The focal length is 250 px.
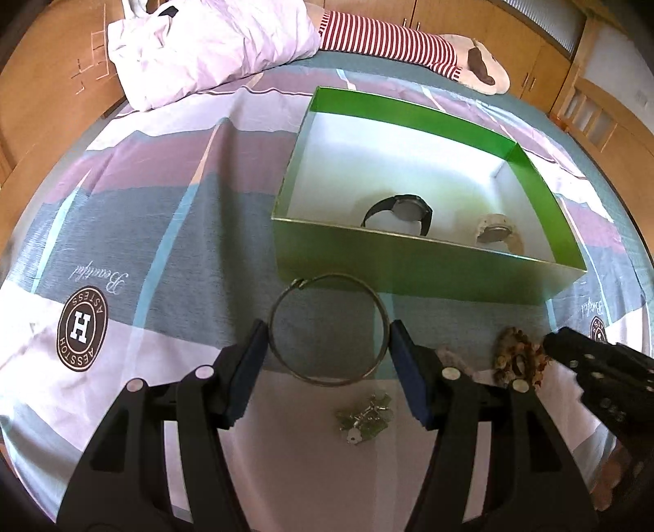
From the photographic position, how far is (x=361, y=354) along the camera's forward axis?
16.3 centimetres

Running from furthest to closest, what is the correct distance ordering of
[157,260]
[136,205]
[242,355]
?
[136,205], [157,260], [242,355]

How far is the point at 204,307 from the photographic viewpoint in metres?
0.17

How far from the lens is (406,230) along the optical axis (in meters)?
0.23

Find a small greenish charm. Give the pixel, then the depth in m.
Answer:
[365,419], 0.139 m

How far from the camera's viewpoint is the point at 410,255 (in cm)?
14.2

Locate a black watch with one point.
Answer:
(403, 213)

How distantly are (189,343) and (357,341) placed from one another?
119 millimetres

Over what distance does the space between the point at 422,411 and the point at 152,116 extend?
20.54 inches

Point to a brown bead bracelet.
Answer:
[517,351]

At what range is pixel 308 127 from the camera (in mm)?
214

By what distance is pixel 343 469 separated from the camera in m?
0.12

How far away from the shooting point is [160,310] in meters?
0.16

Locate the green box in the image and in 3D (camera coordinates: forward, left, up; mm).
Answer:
[408,262], at (148, -50, -1)

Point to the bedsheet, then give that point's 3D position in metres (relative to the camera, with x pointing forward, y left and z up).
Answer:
(163, 228), at (0.200, 0.154, 0.030)

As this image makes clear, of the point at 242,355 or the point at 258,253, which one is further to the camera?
the point at 258,253

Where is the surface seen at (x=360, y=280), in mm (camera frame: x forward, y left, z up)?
(169, -23, -14)

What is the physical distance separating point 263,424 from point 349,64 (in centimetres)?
77.8

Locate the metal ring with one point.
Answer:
(329, 329)

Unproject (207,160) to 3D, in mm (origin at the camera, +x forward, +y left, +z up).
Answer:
(237, 130, 109)

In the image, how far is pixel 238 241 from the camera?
19.9cm

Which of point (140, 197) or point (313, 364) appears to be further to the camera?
point (140, 197)

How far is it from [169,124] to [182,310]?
31.9 cm
